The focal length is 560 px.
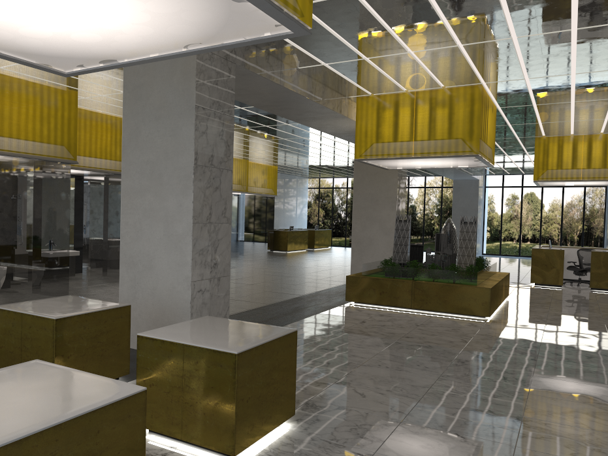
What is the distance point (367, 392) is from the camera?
852 centimetres

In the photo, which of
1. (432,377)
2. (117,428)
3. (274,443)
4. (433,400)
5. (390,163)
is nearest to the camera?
(117,428)

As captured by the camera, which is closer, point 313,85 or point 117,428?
point 117,428

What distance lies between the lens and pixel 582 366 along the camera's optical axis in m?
11.4

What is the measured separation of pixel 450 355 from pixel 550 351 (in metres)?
2.29

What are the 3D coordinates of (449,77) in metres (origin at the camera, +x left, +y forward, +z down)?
(-3.32, 14.50, -3.56)

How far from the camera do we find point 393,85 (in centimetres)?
1522

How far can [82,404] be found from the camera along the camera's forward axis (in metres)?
3.68

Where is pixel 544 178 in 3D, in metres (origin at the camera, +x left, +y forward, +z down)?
(-9.15, 25.11, -1.97)

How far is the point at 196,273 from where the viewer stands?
950 centimetres

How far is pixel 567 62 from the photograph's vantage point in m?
13.5

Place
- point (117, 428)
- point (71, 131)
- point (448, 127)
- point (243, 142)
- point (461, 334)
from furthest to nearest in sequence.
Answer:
point (243, 142) → point (448, 127) → point (71, 131) → point (461, 334) → point (117, 428)

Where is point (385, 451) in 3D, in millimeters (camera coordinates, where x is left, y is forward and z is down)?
(-835, 6434, 2423)

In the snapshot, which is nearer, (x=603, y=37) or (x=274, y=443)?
(x=274, y=443)

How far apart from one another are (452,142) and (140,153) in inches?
348

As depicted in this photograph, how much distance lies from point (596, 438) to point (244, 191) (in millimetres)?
27886

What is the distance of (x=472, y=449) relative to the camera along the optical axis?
6791 millimetres

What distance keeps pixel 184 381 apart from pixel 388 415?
9.95 feet

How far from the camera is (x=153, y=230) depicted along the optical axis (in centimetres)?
965

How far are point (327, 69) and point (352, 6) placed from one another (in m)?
3.94

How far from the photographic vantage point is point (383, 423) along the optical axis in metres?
7.31

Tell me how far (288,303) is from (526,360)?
262 inches

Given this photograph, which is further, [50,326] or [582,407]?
[582,407]
